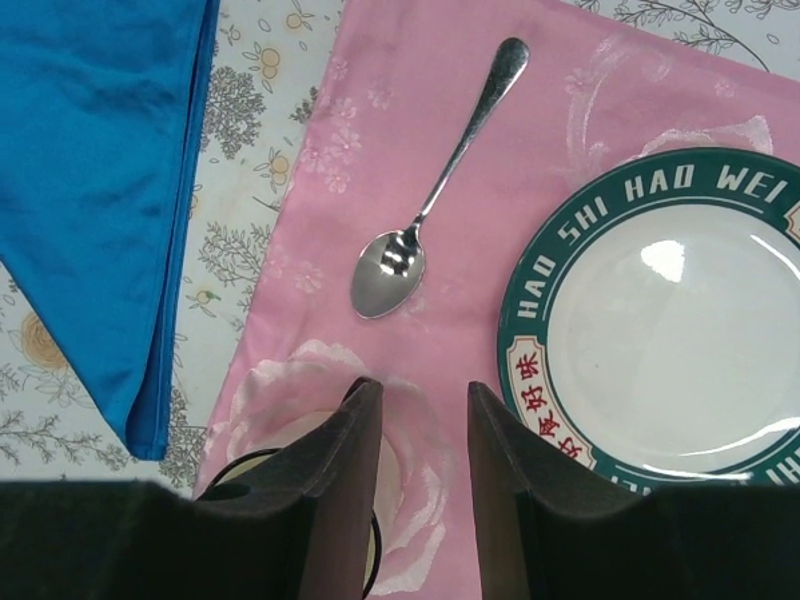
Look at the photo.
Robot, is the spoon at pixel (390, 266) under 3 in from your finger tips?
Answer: nope
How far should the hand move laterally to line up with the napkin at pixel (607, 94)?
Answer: right by 95 mm
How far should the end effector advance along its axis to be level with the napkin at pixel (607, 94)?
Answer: 190 mm
